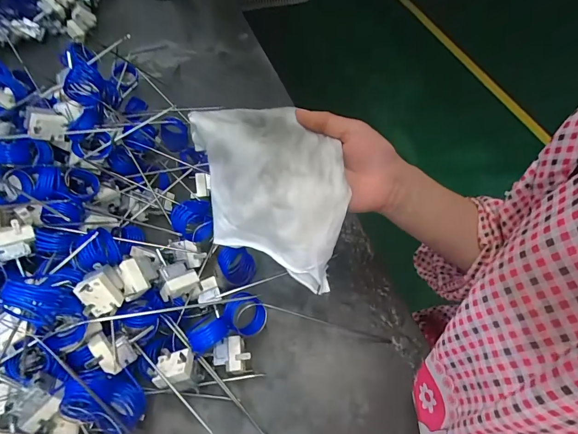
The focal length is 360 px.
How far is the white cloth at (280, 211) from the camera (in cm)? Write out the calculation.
Endpoints: (291, 107), (292, 277)
Physical size ≈ 15.9 cm
Size in pixels = sqrt((292 - 291)^2 + (277 - 107)^2) = 170 px
Distance from the camera = focal length * physical size / size in pixels = 360 * 15.9 / 170 = 33.7 cm
